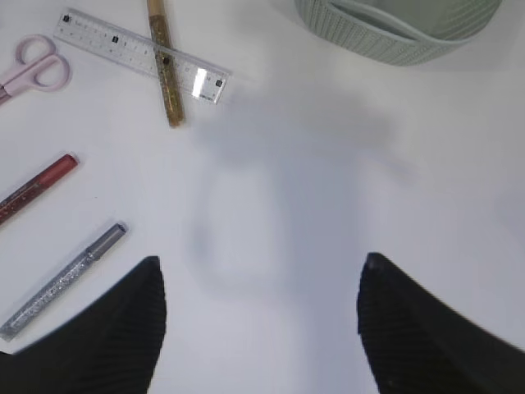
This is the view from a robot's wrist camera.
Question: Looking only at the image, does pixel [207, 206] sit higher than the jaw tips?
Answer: Yes.

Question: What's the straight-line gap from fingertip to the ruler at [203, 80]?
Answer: That's about 10 in.

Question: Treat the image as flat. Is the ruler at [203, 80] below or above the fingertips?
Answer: In the image, the ruler at [203, 80] is above the fingertips.

